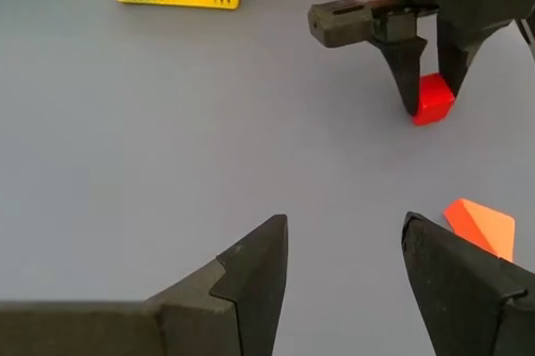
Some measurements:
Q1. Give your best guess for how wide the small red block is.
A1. 1.1 inches

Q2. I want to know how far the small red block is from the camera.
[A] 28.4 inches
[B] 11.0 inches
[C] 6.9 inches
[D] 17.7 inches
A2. B

